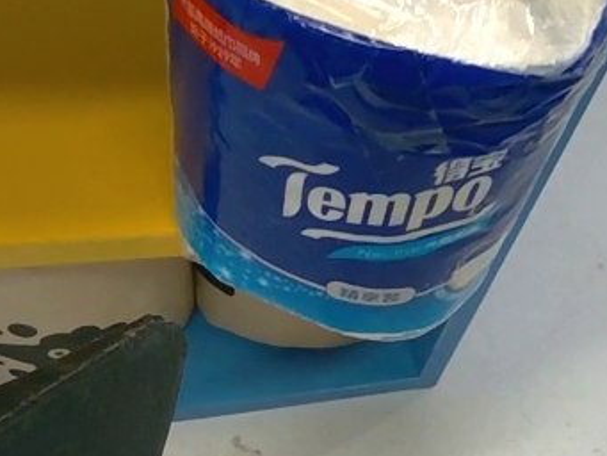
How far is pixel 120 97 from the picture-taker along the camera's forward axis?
0.925 feet

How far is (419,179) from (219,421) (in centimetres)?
22.5

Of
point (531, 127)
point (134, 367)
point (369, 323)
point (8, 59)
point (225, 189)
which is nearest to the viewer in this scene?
point (134, 367)

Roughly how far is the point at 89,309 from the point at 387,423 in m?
0.153

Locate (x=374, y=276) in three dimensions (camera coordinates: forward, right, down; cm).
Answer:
(20.5, 1.9, 1.3)

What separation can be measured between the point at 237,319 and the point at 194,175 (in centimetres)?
16.1

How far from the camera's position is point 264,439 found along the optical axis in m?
0.361

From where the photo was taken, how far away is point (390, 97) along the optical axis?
0.514 feet

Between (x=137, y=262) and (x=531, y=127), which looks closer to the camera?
(x=531, y=127)

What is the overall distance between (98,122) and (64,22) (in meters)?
0.049

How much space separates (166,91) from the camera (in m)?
0.285

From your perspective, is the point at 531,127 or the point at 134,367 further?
the point at 531,127

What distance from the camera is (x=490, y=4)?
15.7 cm

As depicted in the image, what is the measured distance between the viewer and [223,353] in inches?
14.67

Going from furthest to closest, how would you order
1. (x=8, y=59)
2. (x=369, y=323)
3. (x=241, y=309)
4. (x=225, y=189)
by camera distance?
(x=241, y=309) → (x=8, y=59) → (x=369, y=323) → (x=225, y=189)

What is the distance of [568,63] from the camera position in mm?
154

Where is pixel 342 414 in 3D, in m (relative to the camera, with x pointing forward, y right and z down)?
(0.372, 0.020, 0.090)

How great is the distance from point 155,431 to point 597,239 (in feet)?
1.238

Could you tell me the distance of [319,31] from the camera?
153 millimetres

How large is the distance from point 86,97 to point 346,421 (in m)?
0.189

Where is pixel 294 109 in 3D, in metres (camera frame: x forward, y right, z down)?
(0.166, -0.001, -0.025)

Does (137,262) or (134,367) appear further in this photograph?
(137,262)

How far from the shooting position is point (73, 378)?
0.114 metres
